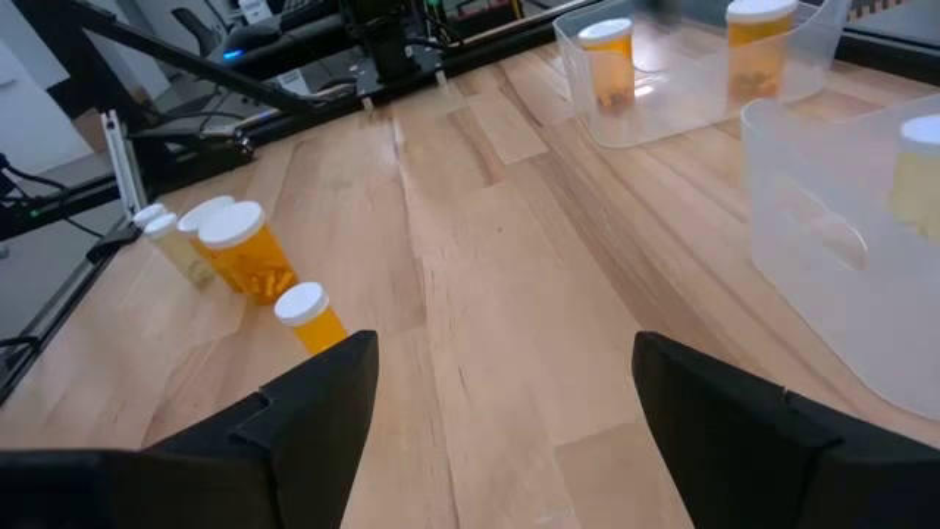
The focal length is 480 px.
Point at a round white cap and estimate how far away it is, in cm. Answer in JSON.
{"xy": [301, 303], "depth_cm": 24.0}
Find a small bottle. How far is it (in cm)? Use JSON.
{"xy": [162, 232], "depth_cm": 38.5}
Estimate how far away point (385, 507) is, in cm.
20.8
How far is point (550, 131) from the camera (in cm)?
44.9
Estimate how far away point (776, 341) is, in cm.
21.6
